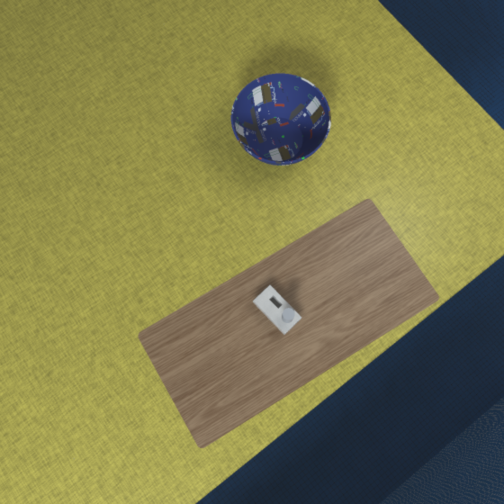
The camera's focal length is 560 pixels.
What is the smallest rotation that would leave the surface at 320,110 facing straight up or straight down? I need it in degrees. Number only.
69
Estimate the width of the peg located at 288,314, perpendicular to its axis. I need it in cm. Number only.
2.0
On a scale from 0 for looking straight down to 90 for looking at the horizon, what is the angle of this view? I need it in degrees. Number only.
15
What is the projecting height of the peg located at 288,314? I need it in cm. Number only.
3.4
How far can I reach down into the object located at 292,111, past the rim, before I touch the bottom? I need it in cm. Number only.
8.1
